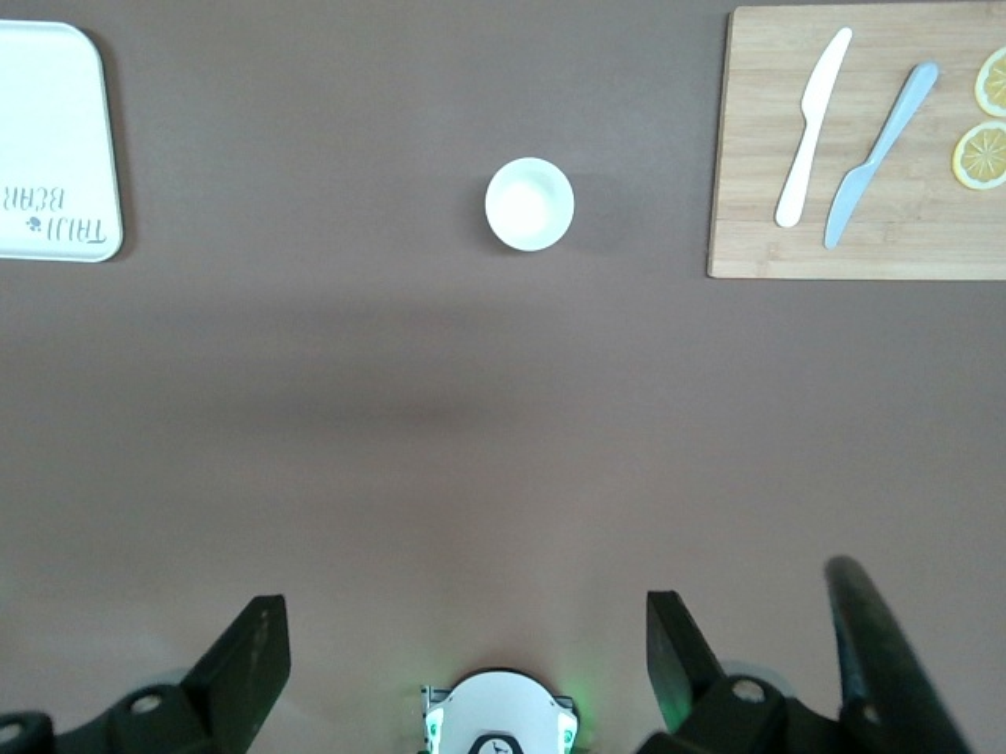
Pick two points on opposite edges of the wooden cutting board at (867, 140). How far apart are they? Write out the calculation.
Actual span ≈ 21.5 cm
Edge pixels: (720, 140), (958, 140)
Apparent span = 958 − 720 = 238 px
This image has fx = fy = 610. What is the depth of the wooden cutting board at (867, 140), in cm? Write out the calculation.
Distance from the camera = focal length × actual span ÷ apparent span = 610 × 21.5 ÷ 238 = 55.1 cm
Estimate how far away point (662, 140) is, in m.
0.573
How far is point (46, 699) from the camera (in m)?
0.784
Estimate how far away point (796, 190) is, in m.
0.565
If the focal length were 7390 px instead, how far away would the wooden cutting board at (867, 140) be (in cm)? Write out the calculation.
Distance from the camera = focal length × actual span ÷ apparent span = 7390 × 21.5 ÷ 238 = 667.6 cm
